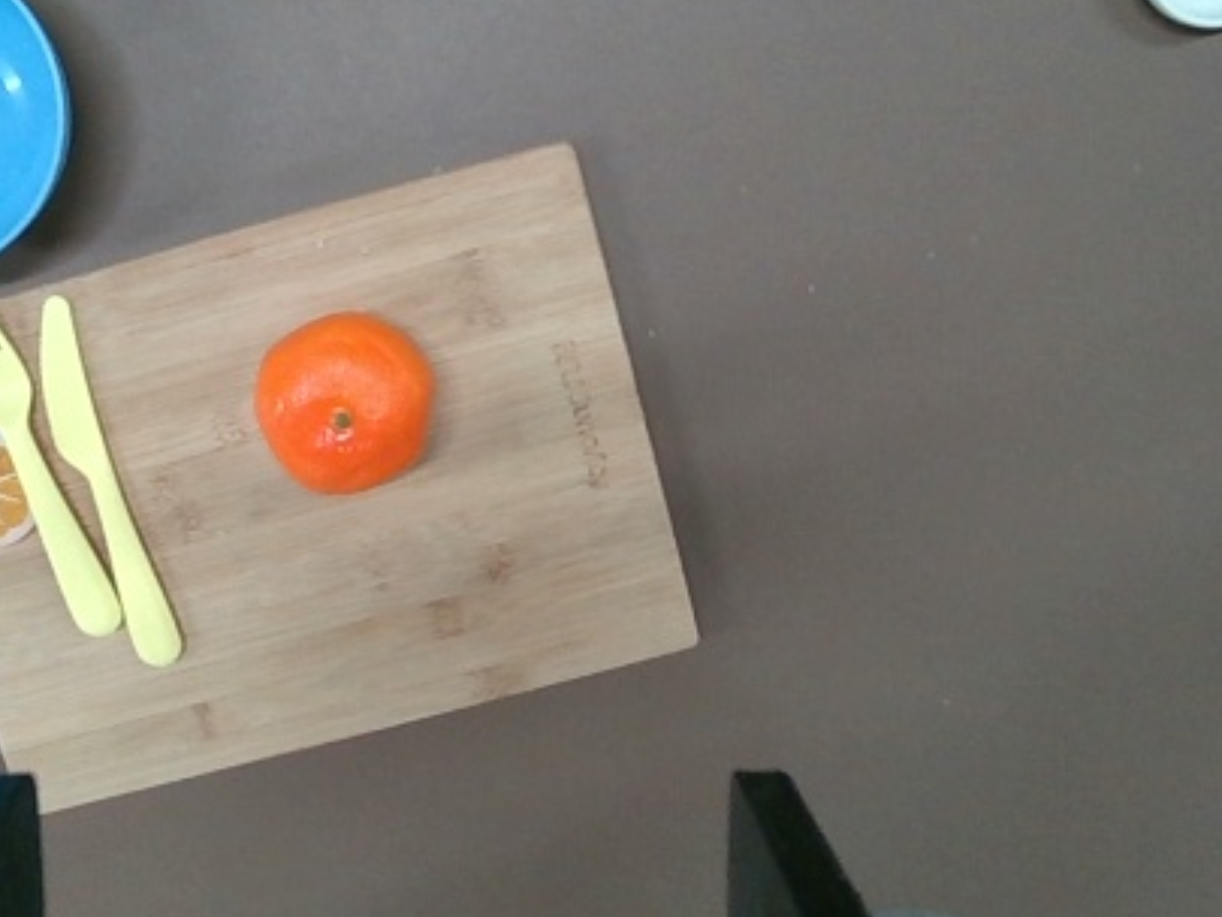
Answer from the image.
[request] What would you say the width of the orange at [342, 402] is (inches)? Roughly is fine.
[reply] I'd put it at 3 inches.
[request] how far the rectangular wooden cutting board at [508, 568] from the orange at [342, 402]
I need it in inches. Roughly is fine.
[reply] 5 inches
